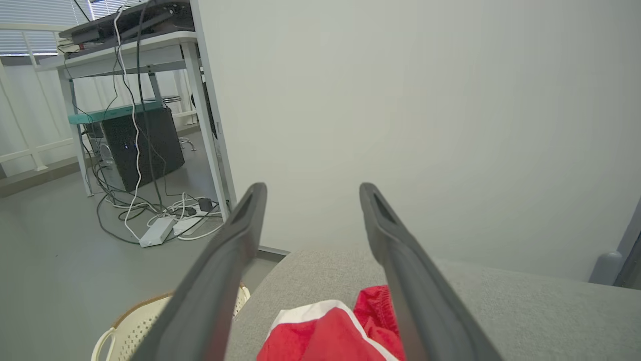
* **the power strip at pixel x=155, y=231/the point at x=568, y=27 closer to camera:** the point at x=568, y=27
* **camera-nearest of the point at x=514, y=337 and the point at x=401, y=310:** the point at x=401, y=310
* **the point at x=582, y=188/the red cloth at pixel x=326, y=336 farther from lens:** the point at x=582, y=188
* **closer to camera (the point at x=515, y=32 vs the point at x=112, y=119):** the point at x=515, y=32
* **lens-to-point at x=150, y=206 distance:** 135.1 cm
